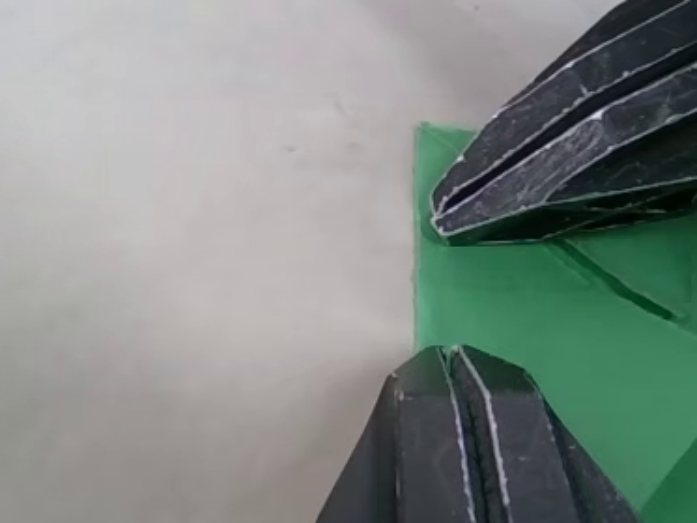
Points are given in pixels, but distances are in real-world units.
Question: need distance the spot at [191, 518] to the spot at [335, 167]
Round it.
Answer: approximately 2in

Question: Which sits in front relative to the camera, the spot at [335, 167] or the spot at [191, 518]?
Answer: the spot at [191, 518]

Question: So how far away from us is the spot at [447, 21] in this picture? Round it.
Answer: approximately 6in

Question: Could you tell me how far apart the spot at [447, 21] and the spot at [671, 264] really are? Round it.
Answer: approximately 3in

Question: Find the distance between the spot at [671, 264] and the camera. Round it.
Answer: approximately 5in

